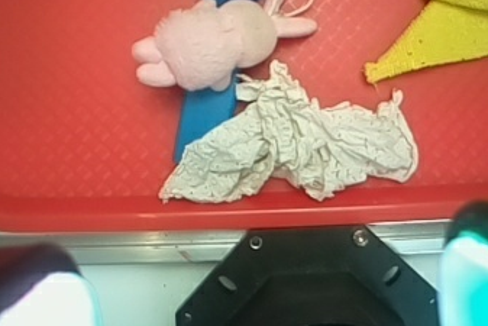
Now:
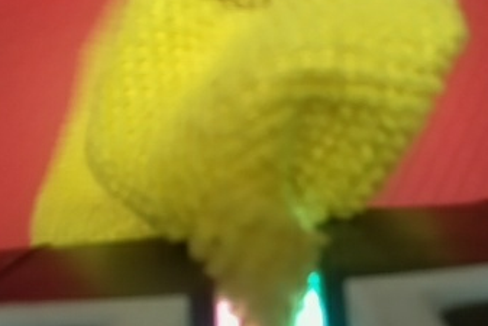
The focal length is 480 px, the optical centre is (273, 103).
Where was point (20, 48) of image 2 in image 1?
out of view
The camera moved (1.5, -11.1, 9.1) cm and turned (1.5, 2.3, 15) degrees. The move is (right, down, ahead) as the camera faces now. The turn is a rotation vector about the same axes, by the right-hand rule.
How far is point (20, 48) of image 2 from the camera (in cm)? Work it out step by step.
Match in image 1: out of view, so can't triangulate
Depth ~ 20.0 cm
